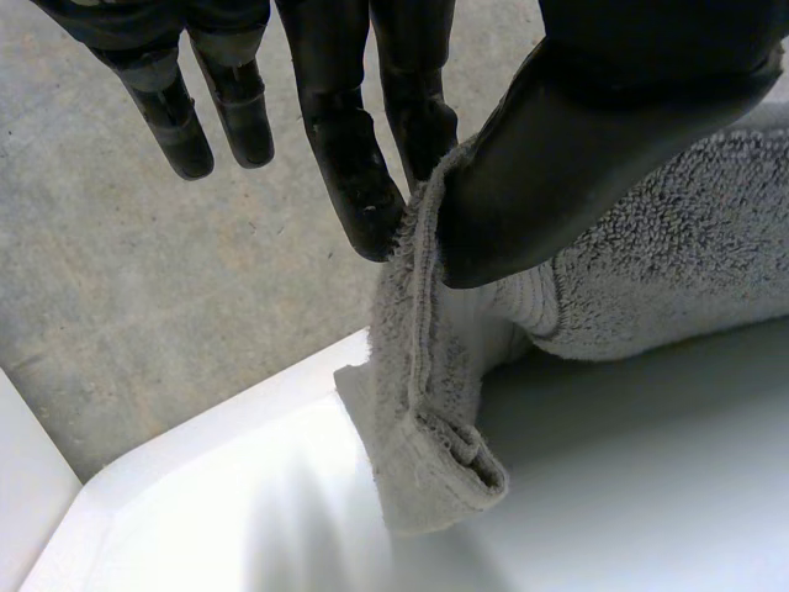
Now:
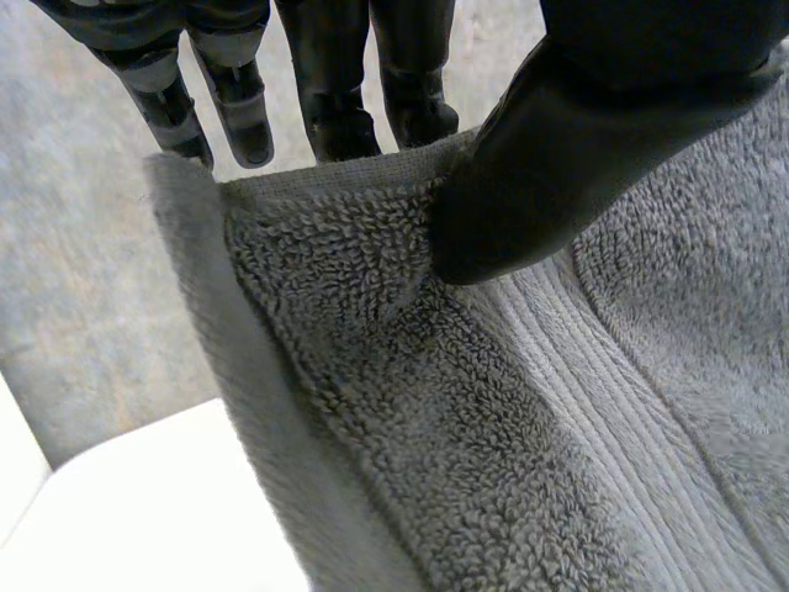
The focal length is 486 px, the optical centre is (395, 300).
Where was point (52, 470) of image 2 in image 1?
[82, 483]
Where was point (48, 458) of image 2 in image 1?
[76, 471]
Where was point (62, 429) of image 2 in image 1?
[87, 440]
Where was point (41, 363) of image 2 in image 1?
[55, 372]
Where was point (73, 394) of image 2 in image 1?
[93, 402]
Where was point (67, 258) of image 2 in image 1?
[66, 258]
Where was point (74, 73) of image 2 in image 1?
[45, 57]
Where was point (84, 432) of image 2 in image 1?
[110, 441]
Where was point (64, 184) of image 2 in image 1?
[52, 179]
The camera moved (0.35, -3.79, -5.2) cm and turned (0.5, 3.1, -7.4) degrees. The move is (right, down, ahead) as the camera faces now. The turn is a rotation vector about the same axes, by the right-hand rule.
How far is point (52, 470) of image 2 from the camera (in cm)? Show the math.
Match in image 1: (82, 483)
Lens distortion: small
With the camera's turn undone = (82, 483) rotated by (-0.5, -3.1, 7.4) degrees = (20, 450)
Disparity in x = 20 − 52 = -32 px
Pixels from centre = 20 − 395 = -375 px
Depth = (focal length × move right − pixels from centre × move ahead) ÷ disparity = (486 × 0.35 − (-375) × (-5.2)) ÷ (-32) = (170.1 − 1950) ÷ (-32) = -1779.9 ÷ (-32) = 55.6 cm
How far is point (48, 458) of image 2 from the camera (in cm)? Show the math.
Match in image 1: (76, 471)
Lens distortion: small
With the camera's turn undone = (76, 471) rotated by (-0.5, -3.1, 7.4) degrees = (15, 437)
Disparity in x = 15 − 48 = -33 px
Pixels from centre = 15 − 395 = -380 px
Depth = (focal length × move right − pixels from centre × move ahead) ÷ disparity = (486 × 0.35 − (-380) × (-5.2)) ÷ (-33) = (170.1 − 1976) ÷ (-33) = -1805.9 ÷ (-33) = 54.7 cm
